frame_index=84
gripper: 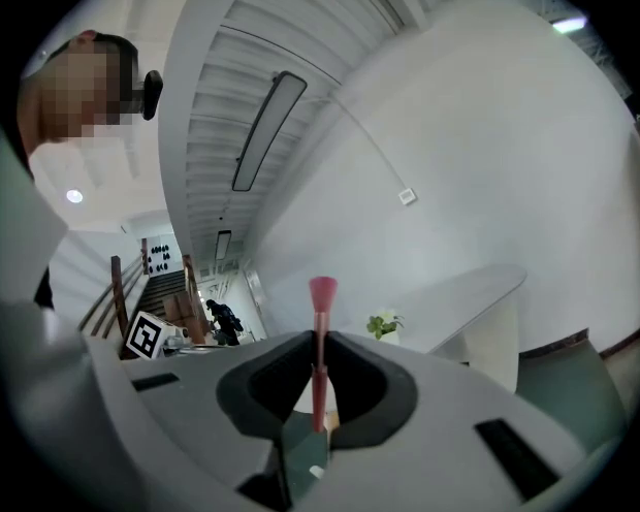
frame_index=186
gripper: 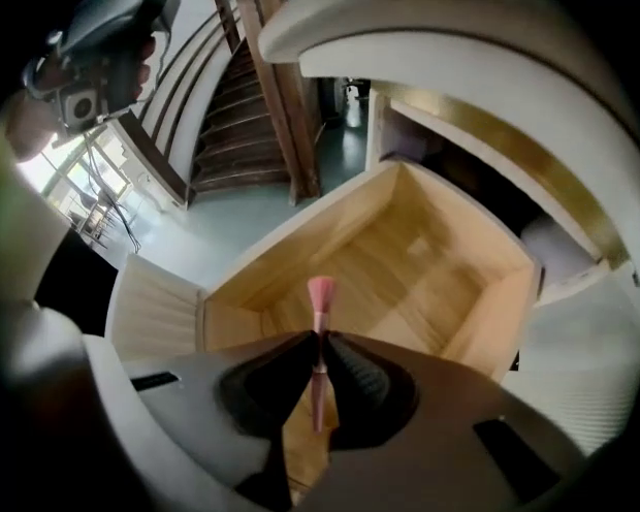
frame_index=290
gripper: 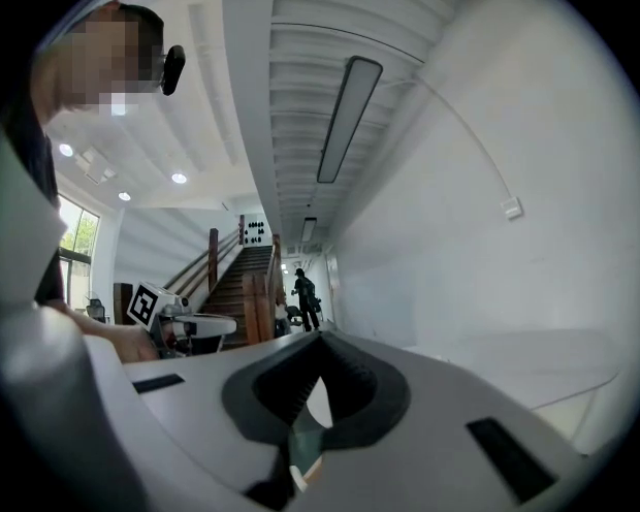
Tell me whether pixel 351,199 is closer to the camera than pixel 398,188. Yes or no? no
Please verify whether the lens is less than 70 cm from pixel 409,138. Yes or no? no
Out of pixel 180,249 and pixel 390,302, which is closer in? Pixel 390,302 is the nearer one.
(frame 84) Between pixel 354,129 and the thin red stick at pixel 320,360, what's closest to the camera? The thin red stick at pixel 320,360, it seems.
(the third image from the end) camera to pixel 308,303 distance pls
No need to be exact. Its depth is about 198 cm.
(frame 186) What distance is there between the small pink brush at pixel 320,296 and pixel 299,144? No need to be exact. roughly 82 cm
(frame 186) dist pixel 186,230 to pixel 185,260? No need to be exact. I'd say 29 cm.
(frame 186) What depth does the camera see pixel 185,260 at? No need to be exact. I'd estimate 92 cm.
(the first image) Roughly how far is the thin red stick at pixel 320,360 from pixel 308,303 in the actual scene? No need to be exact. approx 197 cm
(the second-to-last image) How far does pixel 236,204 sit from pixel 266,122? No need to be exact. I'd say 65 cm.
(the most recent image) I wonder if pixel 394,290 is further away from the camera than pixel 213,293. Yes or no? no
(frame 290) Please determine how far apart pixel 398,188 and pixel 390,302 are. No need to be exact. roughly 118 cm
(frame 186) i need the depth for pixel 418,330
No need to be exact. I'd say 19 cm.
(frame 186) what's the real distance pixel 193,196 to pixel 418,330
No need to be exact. Roughly 177 cm in a straight line.
